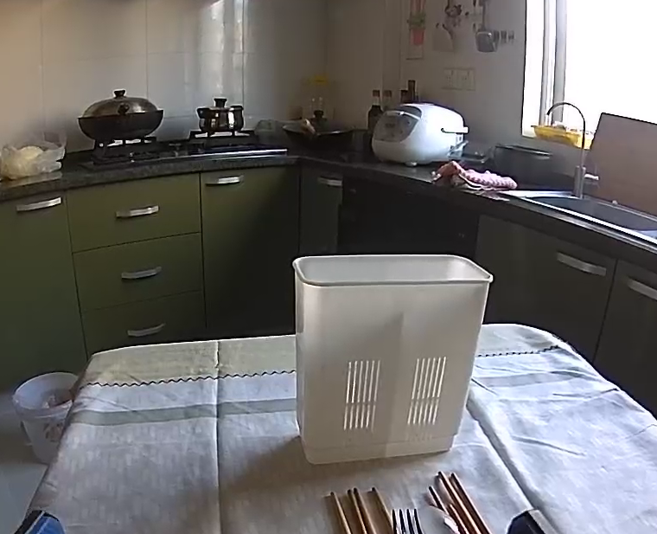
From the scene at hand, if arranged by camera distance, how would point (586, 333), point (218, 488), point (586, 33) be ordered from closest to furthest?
point (218, 488) → point (586, 333) → point (586, 33)

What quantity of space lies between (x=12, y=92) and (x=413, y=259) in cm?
203.3

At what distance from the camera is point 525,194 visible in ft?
4.521

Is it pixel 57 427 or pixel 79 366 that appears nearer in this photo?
pixel 57 427

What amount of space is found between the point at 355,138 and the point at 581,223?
1.264 metres

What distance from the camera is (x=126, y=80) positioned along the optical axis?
80.75 inches

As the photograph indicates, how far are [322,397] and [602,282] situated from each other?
857 mm

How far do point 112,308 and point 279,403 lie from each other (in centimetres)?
144.1

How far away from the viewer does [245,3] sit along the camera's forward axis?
224.2 centimetres

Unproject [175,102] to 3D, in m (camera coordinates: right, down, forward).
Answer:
(-0.647, -0.739, 2.193)

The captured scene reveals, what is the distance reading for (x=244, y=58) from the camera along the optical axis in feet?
7.598

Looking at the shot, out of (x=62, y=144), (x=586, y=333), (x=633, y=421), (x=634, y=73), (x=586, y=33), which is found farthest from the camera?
(x=62, y=144)

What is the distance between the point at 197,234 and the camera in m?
1.850

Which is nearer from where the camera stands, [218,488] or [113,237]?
[218,488]

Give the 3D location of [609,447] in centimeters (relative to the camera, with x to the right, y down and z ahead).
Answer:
(27.5, 15.9, 44.0)

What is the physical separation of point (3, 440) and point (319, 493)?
5.056 ft

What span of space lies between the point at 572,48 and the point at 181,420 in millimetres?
1826

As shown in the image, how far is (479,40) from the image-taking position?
6.079 feet

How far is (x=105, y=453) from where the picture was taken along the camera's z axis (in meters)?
0.401

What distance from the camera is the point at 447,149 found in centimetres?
176.3

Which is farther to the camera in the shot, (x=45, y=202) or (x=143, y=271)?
(x=143, y=271)

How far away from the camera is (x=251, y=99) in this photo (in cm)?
238.8

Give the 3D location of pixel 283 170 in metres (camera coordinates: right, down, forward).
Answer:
(-0.160, -0.359, 1.955)
